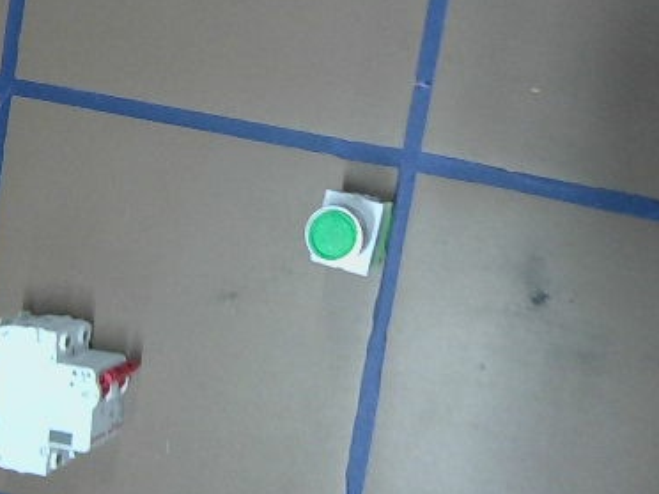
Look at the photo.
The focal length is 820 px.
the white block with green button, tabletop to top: 0.062 m
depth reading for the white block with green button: 0.372 m
